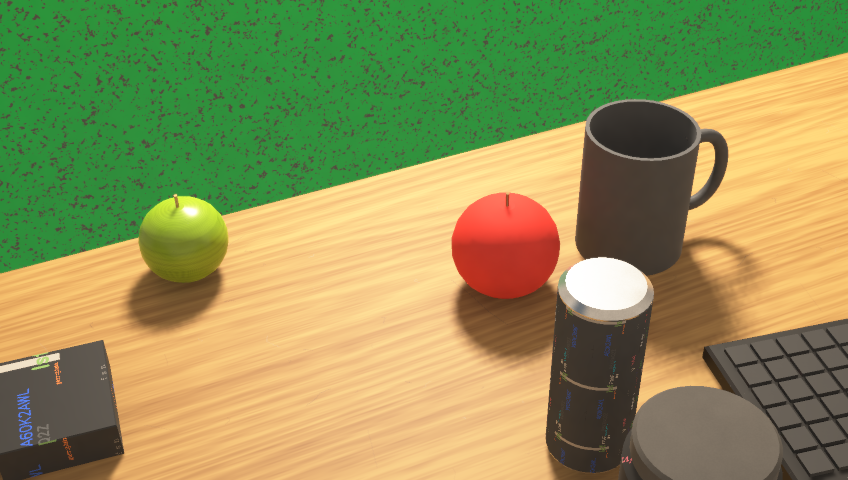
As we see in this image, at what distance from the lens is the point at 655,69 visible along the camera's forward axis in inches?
57.85

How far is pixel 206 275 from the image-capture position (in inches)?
31.80

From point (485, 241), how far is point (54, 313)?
318mm

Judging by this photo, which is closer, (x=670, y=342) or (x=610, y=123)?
(x=670, y=342)

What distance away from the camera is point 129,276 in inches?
32.56

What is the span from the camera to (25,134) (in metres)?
1.15

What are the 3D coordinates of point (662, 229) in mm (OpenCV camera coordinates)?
(173, -8, 795)

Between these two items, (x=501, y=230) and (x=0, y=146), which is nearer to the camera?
(x=501, y=230)

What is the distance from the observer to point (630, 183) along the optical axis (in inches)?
30.25

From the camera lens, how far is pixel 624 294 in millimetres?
600

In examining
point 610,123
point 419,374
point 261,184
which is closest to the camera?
point 419,374

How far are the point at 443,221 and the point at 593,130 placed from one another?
5.65 inches

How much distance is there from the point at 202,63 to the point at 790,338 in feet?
2.34

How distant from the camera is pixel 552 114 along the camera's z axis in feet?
4.72

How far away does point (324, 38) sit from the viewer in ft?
4.05

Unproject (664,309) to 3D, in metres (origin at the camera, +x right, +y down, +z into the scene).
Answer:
(0.173, 0.050, 0.790)

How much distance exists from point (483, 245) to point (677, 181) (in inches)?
5.73

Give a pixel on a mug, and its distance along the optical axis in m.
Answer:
(641,190), 0.770 m
